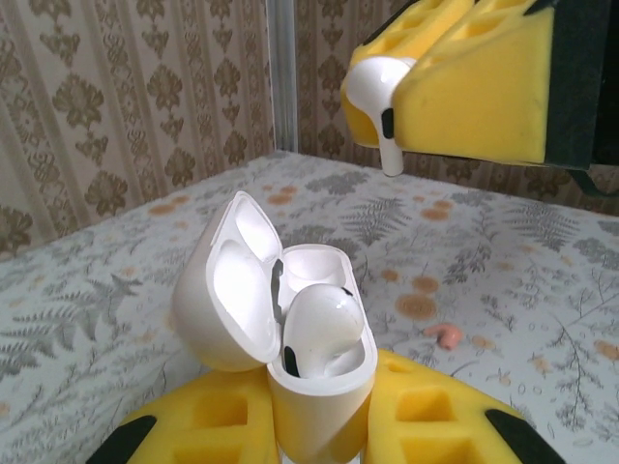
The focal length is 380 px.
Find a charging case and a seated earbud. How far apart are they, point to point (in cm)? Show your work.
Charging case: pixel (228, 314), depth ≈ 5.8 cm
Seated earbud: pixel (323, 326), depth ≈ 6.8 cm
Offset across the image ≈ 1.6 cm
Depth offset = 6.8 − 5.8 = 1.0 cm
Total distance = √(offset across the image² + depth offset²) = √(1.6² + 1.0²) = 1.9 cm
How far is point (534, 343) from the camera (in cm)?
32.7
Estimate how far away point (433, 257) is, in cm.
45.0
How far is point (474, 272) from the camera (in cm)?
42.2
